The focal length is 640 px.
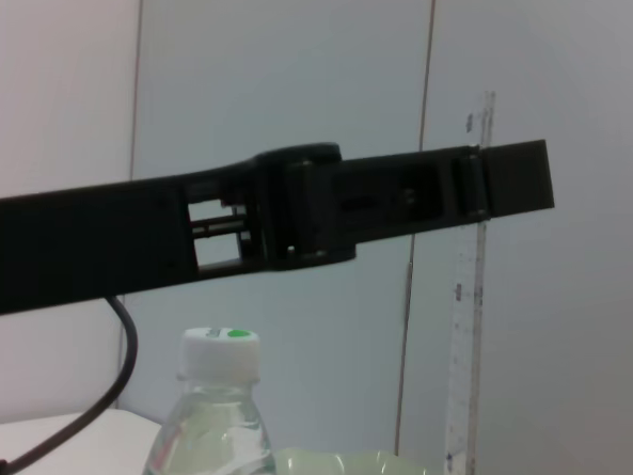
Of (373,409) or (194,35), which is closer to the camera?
(373,409)

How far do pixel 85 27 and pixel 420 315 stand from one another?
0.49 m

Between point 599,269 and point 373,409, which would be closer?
point 599,269

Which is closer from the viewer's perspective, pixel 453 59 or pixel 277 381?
pixel 453 59

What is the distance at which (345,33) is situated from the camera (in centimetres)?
56.8

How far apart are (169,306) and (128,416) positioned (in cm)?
13.5

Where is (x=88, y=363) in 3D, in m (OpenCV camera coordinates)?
(-0.267, 0.148, 0.761)

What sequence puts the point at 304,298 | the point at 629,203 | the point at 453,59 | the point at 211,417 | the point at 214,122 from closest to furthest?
1. the point at 211,417
2. the point at 629,203
3. the point at 453,59
4. the point at 304,298
5. the point at 214,122

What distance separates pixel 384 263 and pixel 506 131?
0.14 m

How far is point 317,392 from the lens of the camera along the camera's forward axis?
0.58 meters

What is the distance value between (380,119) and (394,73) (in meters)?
0.04

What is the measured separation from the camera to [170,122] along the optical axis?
722mm

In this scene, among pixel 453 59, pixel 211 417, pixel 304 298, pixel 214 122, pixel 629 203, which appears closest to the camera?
pixel 211 417

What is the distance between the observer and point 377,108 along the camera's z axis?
0.55 meters

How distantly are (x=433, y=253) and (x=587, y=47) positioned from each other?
180 millimetres

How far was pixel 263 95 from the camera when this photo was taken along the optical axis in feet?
2.07

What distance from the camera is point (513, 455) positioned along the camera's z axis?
0.46 m

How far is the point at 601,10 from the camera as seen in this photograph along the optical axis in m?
0.43

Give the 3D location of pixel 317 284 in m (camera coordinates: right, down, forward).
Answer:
(0.001, 0.042, 0.582)

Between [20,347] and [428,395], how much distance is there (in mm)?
450

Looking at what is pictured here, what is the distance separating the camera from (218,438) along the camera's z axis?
0.834ft

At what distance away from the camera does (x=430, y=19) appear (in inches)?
20.33

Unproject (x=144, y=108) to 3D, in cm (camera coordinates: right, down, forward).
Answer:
(-19.9, -14.9, 75.4)
